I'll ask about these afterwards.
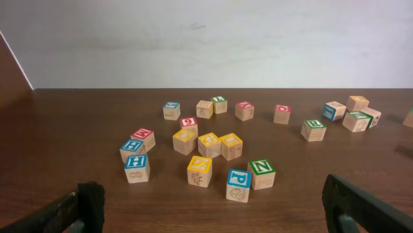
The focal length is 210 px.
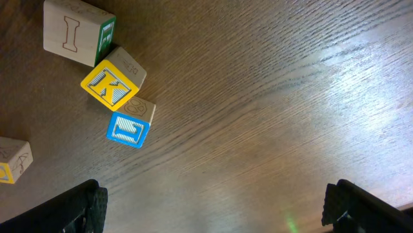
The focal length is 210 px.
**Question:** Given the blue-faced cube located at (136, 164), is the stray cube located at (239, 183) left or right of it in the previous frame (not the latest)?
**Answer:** right

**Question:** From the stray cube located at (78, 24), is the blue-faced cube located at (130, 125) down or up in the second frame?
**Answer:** down

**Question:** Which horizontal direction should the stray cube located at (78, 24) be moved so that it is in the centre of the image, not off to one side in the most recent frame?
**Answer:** right

